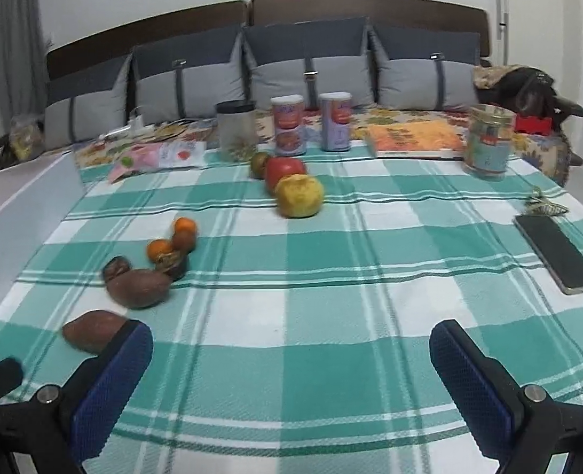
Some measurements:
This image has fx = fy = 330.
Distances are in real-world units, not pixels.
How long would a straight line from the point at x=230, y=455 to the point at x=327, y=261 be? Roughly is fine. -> 23 cm
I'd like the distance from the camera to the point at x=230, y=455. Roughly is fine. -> 19 cm
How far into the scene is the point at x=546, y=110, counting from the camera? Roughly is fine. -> 101 cm
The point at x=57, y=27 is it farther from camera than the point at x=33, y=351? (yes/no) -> Yes
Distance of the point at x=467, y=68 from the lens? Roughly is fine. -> 123 cm
